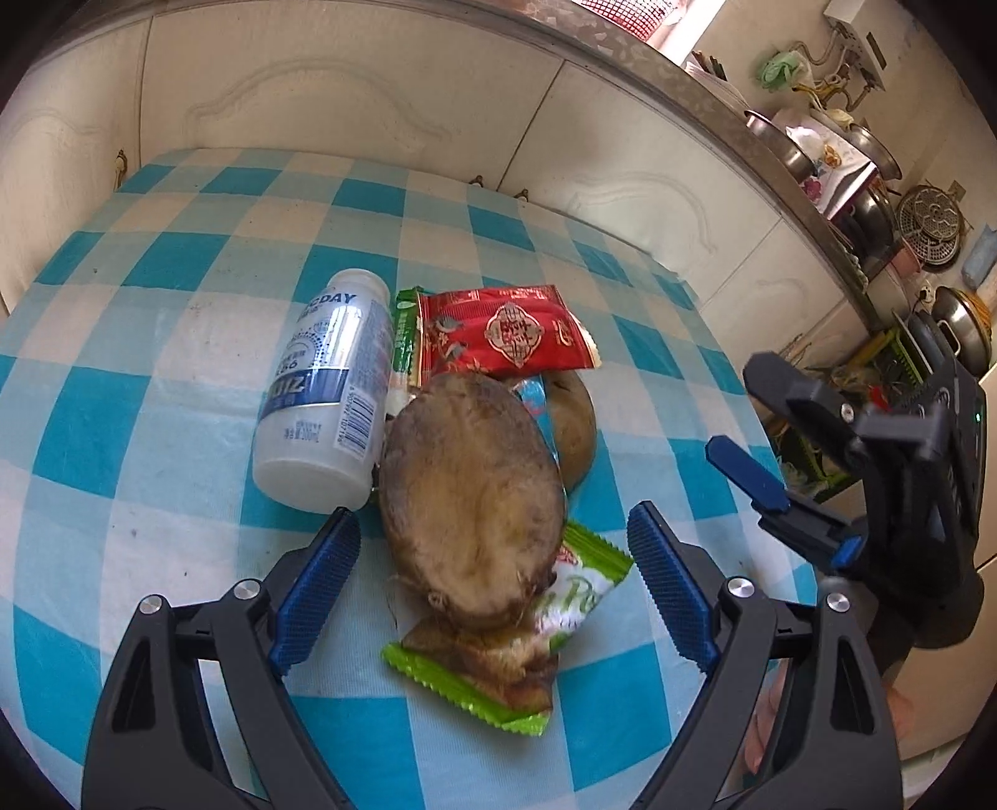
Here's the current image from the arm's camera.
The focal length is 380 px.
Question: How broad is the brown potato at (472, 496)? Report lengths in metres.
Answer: 0.057 m

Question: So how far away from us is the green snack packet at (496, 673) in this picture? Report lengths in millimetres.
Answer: 92 mm

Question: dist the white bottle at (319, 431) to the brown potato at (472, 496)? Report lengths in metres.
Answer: 0.049 m

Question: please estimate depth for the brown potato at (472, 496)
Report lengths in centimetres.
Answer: 11.5 cm

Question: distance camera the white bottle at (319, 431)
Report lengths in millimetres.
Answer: 96 mm

